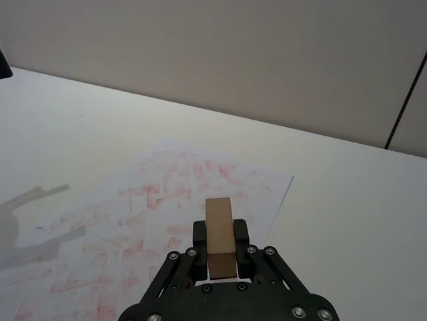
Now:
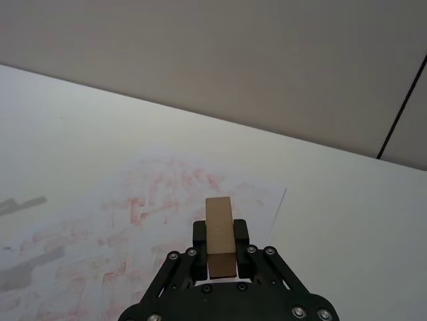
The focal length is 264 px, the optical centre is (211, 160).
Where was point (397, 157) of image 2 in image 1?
[404, 147]
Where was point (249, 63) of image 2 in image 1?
[256, 60]
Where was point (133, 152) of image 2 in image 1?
[148, 145]
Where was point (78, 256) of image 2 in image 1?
[100, 235]
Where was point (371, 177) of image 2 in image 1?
[377, 166]
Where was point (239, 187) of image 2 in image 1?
[248, 176]
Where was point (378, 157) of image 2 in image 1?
[386, 147]
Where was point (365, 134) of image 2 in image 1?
[371, 125]
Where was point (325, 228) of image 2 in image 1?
[330, 212]
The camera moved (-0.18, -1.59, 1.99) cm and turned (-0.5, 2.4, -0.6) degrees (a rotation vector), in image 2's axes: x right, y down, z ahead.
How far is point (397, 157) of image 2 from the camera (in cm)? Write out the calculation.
Same point in image 1: (404, 147)
Lens distortion: small
With the camera's turn undone = (404, 147) rotated by (0.5, -2.4, 0.6) degrees = (388, 147)
Disparity in y = 147 - 157 = -10 px
Pixels from centre = 147 - 160 = -13 px
Depth = (focal length · move down - pixels from centre · move ahead) / disparity = (264 · (-1.59) - (-13) · 1.99) / (-10) = (-419.76 - (-25.87)) / (-10) = -393.89 / (-10) = 39.4 cm
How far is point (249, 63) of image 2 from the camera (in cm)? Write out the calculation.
Same point in image 1: (256, 60)
Lens distortion: small
With the camera's turn undone = (256, 60) rotated by (0.5, -2.4, 0.6) degrees = (246, 58)
Disparity in y = 58 - 63 = -5 px, too small to triangulate
Depth ≈ 40.9 cm
